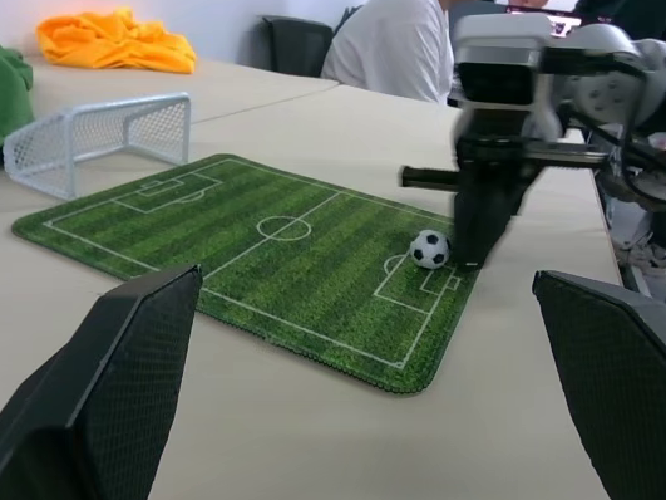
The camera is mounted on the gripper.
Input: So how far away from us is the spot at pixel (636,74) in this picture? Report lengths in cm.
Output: 27.5 centimetres.
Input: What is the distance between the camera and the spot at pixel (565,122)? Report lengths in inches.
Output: 12.0 inches.
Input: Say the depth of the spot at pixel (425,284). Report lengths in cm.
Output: 26.3 centimetres.
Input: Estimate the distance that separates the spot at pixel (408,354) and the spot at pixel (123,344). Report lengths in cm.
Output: 15.6 centimetres.
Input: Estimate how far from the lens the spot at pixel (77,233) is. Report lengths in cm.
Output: 26.3 centimetres.
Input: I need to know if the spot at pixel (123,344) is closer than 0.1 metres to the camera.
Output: Yes.
